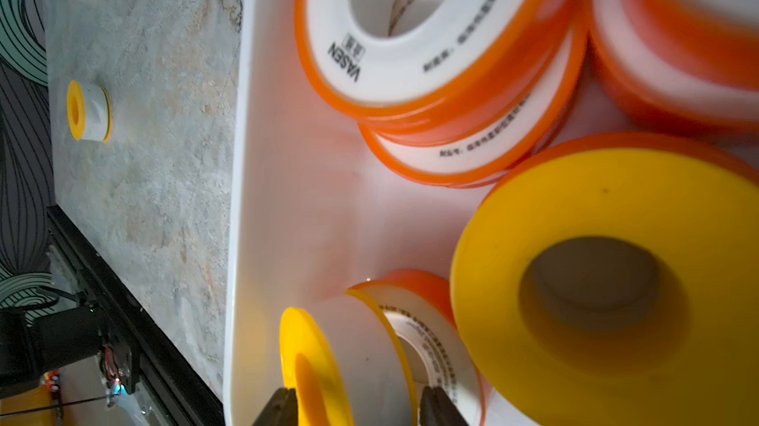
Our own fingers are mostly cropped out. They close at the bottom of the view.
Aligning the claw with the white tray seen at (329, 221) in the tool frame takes 0.4 inches left and 1.3 inches up.
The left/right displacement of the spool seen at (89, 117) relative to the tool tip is 10.9 inches left.
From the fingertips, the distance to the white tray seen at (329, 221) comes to 2.6 inches.
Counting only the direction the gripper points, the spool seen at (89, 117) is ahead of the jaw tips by 10.4 inches.
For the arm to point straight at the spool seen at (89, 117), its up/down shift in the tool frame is 1.9 inches up.
